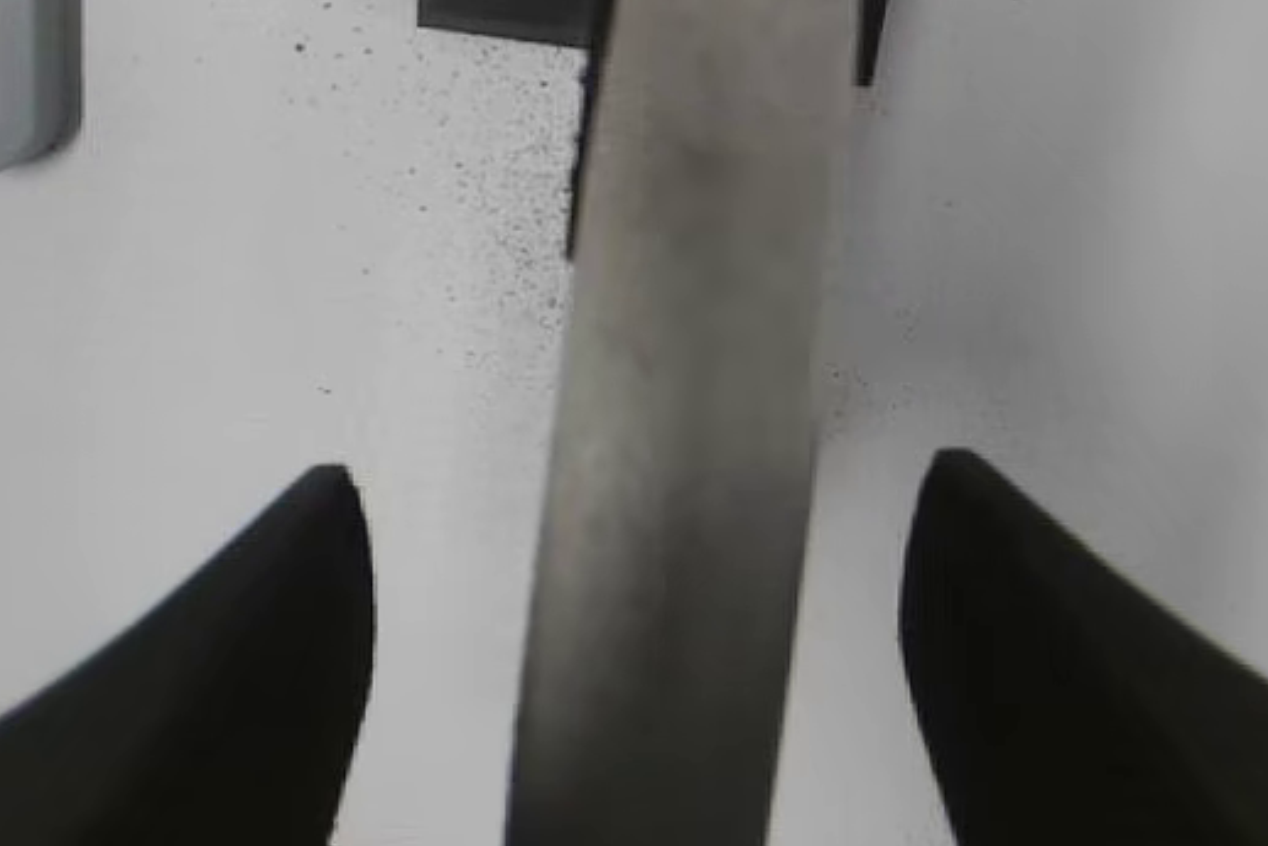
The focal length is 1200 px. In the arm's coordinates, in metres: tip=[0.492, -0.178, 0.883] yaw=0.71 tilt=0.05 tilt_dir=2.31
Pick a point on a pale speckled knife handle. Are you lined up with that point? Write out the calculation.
Pale speckled knife handle: pixel (670, 552)
Where the gripper would land: (645, 558)
Offset right in the image ≈ 0.000 m
Offset up in the image ≈ 0.026 m
Image right, in the arm's axes = (cos(yaw), sin(yaw)) = (cos(0.71), sin(0.71)) = (0.758, 0.652)
Image up, in the arm's axes = (-sin(yaw), cos(yaw)) = (-0.652, 0.758)
Move = offset right × image right + offset up × image up = 0.000 × (0.758, 0.652) + 0.026 × (-0.652, 0.758) = (-0.017, 0.020) m
Target = tip + move = (0.492, -0.178) + (-0.017, 0.020) = (0.475, -0.158) m
Distance to move = √((-0.017)² + 0.020²) = 0.026 m
Lined up (within 0.02 m)? 0.026 ≥ 0.02, so no
